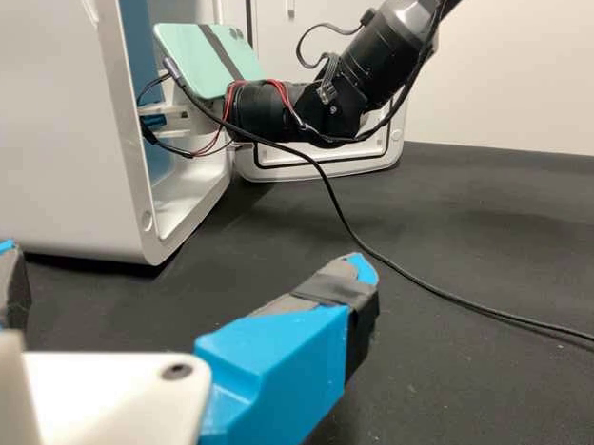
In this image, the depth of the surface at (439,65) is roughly 28.4 in.
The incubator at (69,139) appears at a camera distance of 13.4 in.
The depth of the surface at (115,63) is 12.4 in.
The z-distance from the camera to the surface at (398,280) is 15.5 in.
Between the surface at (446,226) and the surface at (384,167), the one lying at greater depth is the surface at (384,167).
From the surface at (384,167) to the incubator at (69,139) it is 18.1 in.
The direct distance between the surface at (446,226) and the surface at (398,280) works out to 5.3 in.
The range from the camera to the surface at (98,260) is 17.2 in.
